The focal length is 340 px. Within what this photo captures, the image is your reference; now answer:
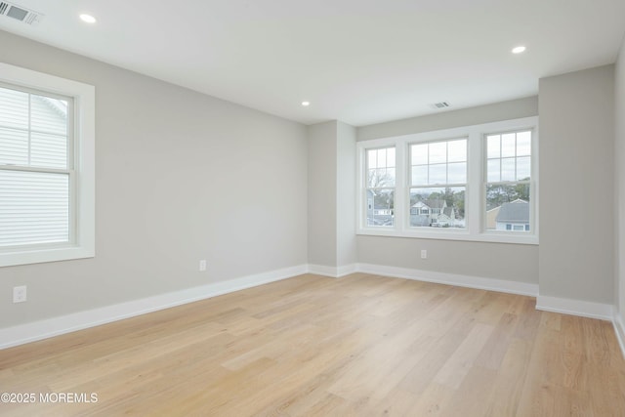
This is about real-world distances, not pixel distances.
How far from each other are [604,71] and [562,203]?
1.37m

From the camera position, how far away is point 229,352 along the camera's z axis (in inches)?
104

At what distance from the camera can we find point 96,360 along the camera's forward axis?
248 cm

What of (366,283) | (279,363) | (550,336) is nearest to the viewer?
(279,363)

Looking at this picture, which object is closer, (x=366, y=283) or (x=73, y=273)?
(x=73, y=273)

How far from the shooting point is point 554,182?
11.9 ft

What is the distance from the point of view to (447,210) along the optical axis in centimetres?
513

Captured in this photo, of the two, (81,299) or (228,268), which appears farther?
(228,268)

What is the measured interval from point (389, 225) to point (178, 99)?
3713 mm

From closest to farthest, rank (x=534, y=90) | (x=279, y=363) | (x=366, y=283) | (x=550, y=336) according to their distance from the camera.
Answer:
1. (x=279, y=363)
2. (x=550, y=336)
3. (x=534, y=90)
4. (x=366, y=283)

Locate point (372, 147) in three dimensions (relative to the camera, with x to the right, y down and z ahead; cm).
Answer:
(104, -105, 583)

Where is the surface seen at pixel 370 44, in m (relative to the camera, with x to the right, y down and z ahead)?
(0.51, -1.44, 2.94)

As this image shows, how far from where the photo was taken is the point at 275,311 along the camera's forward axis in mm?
3670

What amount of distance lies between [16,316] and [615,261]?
5.41 metres

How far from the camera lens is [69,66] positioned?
10.1 ft

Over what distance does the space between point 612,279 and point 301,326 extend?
314 centimetres

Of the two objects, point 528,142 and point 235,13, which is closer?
point 235,13

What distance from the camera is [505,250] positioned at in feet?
14.8

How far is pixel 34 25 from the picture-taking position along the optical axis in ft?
8.62

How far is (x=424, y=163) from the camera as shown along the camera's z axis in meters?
5.34

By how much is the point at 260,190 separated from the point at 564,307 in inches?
156

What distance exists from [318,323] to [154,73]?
3105mm

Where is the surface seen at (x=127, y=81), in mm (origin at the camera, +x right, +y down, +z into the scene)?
(-1906, -1307, 3461)
